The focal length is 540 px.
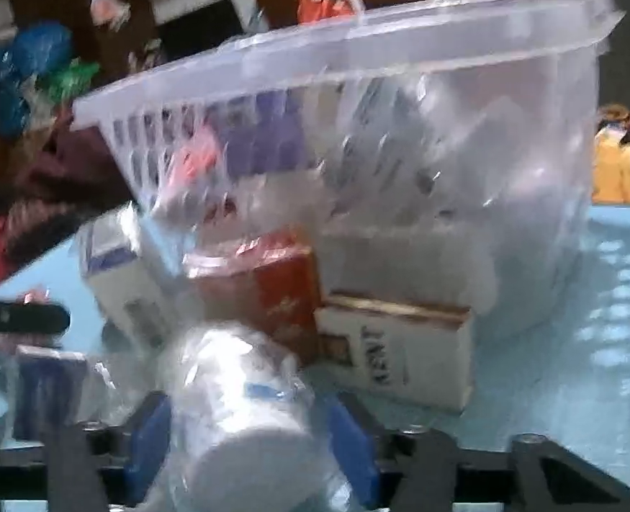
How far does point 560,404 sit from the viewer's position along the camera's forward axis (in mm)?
174

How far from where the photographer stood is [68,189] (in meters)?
1.051

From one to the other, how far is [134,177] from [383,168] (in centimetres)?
17.2

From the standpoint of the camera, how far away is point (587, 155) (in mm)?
234

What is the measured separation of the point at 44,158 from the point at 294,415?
4.074ft

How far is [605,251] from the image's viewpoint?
0.842 ft

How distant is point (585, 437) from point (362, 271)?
114 mm

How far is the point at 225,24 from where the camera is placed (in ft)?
9.481

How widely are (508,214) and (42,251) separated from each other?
1.048 meters

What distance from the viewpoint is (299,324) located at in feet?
0.698

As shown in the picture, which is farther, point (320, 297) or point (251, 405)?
point (320, 297)

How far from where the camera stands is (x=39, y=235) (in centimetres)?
100.9

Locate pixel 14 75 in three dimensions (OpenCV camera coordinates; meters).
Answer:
(-1.886, -1.187, 2.911)

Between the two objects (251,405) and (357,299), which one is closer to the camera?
(251,405)

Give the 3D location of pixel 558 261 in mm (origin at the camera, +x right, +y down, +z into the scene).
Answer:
(104, 2, 213)

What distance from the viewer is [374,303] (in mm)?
193

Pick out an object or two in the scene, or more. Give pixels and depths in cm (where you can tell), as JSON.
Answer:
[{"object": "basket", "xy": [330, 41], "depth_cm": 16.9}, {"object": "KENT box", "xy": [395, 351], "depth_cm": 18.9}, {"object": "red box", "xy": [258, 286], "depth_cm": 20.1}, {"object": "small blue box", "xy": [50, 394]}]

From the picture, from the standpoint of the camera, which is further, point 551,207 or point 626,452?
point 551,207
